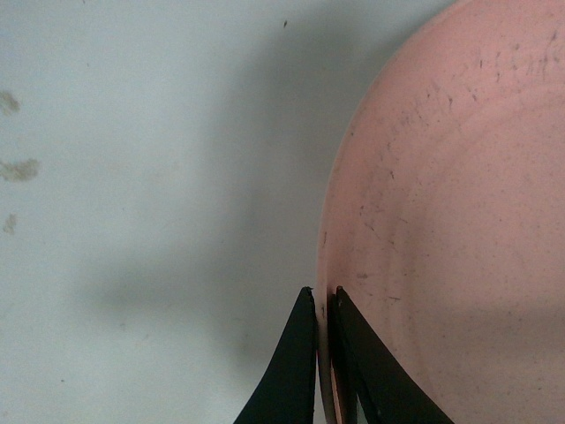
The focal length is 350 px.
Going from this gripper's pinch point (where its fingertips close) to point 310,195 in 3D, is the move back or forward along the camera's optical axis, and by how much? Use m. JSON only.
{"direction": "forward", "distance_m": 0.031}

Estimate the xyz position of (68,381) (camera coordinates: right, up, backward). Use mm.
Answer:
(-77, -59, -125)

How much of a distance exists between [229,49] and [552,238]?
0.460ft

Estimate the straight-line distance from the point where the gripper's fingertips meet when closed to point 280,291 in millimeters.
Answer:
29

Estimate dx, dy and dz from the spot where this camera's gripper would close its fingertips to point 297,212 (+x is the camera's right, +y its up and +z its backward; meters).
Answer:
(-0.003, 0.023, -0.030)

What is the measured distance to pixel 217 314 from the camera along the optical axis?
5.03 inches

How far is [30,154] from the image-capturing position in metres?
0.137

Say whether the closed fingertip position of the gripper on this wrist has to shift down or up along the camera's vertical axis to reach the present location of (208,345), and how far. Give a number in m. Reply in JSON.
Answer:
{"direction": "down", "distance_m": 0.025}

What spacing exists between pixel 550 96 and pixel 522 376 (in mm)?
101

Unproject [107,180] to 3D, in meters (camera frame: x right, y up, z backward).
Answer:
(-0.067, 0.014, -0.135)

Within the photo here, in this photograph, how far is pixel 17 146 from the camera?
0.137m

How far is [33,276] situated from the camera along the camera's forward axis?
0.427 ft

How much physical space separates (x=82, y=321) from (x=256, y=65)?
4.65 inches

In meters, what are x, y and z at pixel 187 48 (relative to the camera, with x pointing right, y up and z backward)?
(-0.039, 0.069, -0.143)

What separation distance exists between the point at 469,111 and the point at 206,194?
0.102 metres

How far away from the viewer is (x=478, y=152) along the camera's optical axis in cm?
12.9

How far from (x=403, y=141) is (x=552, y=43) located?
0.066 m

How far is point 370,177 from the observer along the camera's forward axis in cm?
11.9

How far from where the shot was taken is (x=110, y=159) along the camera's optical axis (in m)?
0.136

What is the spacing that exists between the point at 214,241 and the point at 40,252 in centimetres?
6.6

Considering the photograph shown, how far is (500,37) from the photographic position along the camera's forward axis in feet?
0.400

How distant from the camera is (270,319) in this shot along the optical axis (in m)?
0.127
